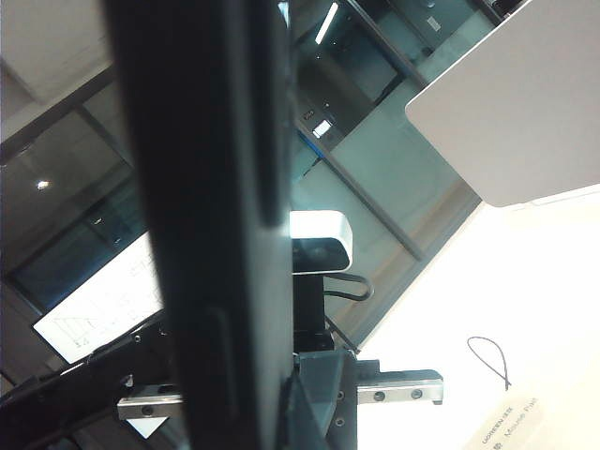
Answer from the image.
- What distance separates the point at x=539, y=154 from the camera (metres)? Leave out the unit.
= 0.79
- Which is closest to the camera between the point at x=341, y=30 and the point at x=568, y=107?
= point at x=568, y=107
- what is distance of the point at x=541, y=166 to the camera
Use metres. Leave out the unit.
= 0.81
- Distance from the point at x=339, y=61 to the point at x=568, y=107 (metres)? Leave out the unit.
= 2.99
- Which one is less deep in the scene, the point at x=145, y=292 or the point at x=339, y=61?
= point at x=145, y=292
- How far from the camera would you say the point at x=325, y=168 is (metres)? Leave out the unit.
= 3.31
